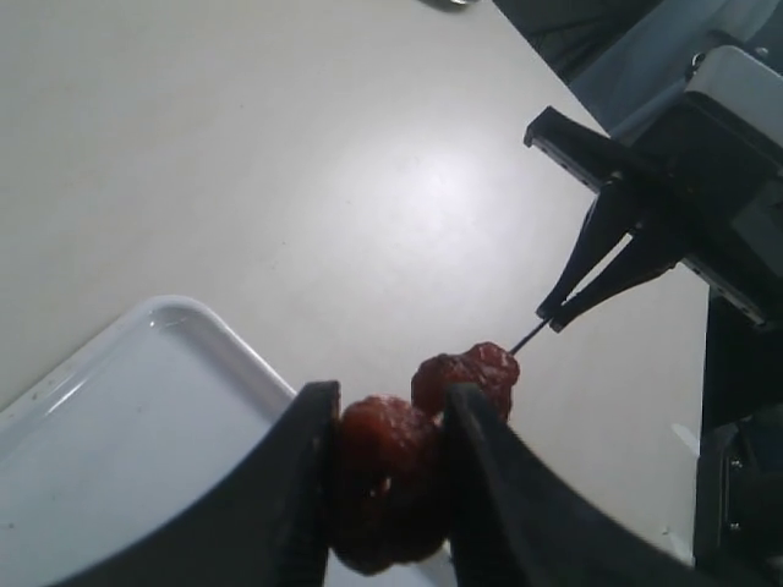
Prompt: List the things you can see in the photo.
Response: Two black grippers, dark red wrinkled pieces, a thin stick, a white tray, a pale tabletop and part of a shiny metallic object at the top edge.

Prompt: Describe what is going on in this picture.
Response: Above a pale tabletop with a white tray, a black gripper at the bottom holds a dark red, wrinkled object, while another black gripper on the right holds a thin stick that reaches a second dark red piece.

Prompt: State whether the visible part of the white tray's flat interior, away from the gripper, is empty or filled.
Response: The visible part of the tray's interior looks empty.

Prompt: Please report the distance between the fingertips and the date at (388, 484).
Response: 16 mm

